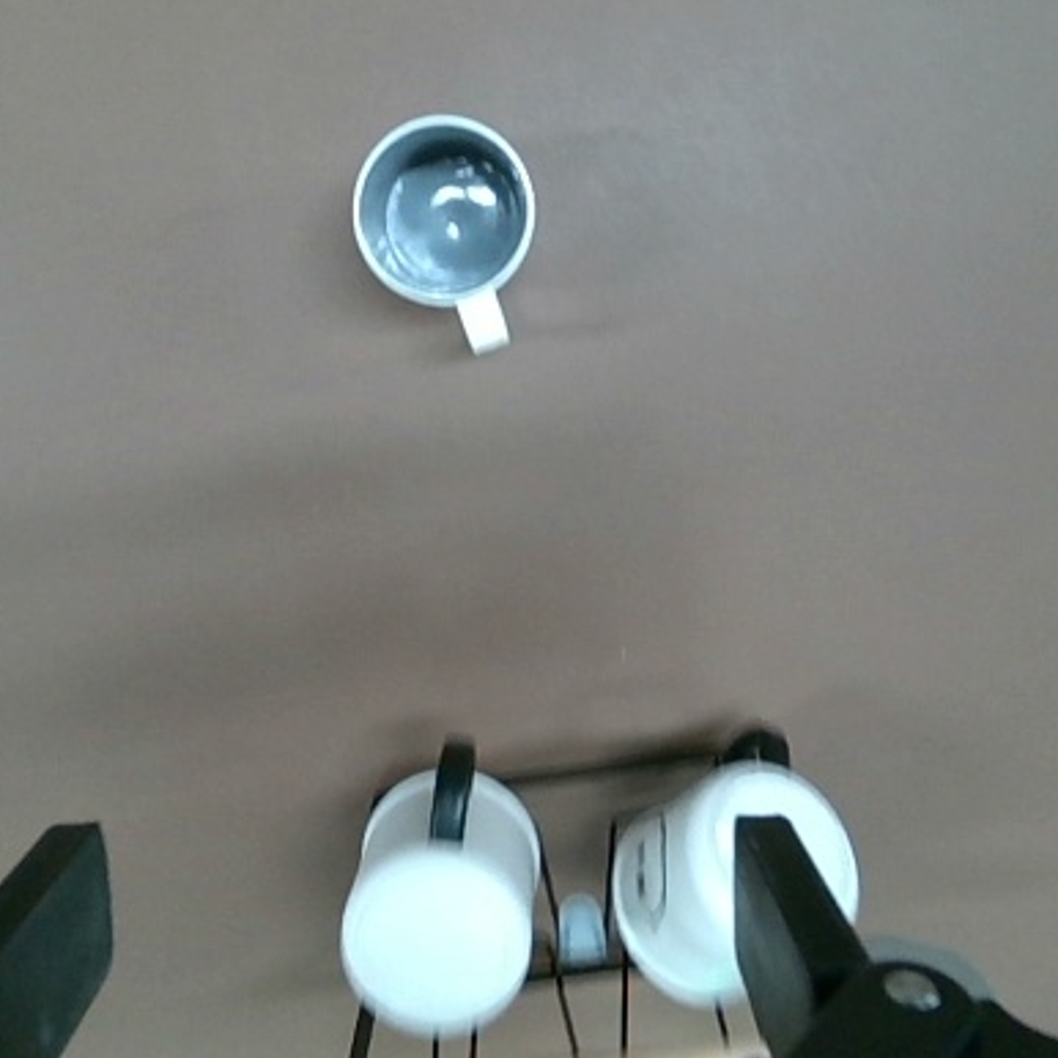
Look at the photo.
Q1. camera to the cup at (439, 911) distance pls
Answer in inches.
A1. 18.5in, roughly.

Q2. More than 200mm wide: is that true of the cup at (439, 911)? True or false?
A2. False.

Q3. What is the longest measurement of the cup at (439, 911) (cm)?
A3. It's about 13.0cm long.

